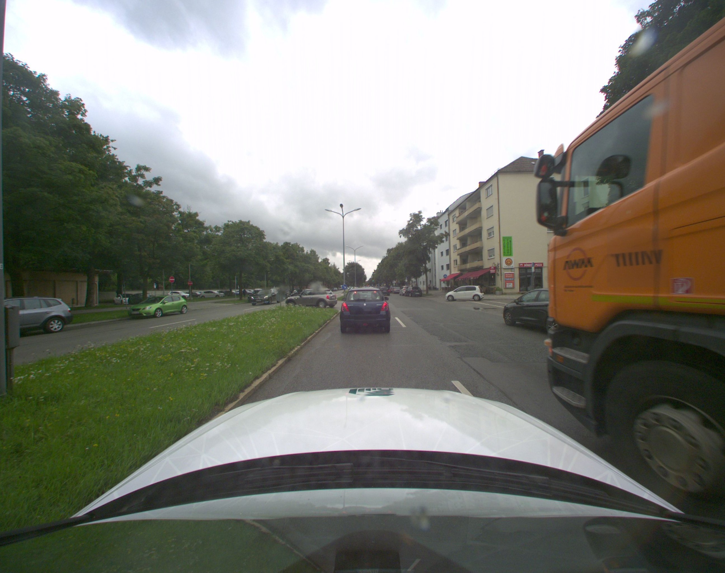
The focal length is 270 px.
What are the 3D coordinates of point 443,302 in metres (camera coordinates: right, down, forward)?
(6.86, 1.60, 24.59)

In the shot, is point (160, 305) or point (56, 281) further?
point (56, 281)

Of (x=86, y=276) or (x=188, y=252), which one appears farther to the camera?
(x=86, y=276)

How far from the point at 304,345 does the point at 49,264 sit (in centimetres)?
2803

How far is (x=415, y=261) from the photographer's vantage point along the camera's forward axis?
41413mm

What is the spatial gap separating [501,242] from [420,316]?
24458 millimetres

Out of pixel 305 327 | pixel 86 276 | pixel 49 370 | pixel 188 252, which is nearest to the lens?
pixel 49 370

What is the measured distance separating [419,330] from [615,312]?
7.33 metres

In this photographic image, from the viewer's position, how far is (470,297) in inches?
1012

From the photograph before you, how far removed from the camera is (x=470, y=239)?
42.6 metres

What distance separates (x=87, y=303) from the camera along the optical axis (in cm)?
2430

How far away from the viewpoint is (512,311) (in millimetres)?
10297

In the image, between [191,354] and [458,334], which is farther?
[458,334]

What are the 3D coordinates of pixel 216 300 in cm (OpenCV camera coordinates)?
(-2233, 228, 3999)

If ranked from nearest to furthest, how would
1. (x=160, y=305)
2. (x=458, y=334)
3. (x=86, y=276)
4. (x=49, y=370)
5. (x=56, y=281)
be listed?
1. (x=49, y=370)
2. (x=458, y=334)
3. (x=160, y=305)
4. (x=56, y=281)
5. (x=86, y=276)

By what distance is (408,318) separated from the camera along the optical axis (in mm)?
12669

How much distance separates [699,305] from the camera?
148cm

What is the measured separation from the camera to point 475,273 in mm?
37815

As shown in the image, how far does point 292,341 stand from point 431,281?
64.1 meters

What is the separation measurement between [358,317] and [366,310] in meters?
0.34

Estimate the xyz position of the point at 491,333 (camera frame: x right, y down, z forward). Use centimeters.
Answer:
(388, 150, 850)

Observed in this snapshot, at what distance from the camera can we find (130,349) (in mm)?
5700

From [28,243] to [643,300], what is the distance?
26.7m
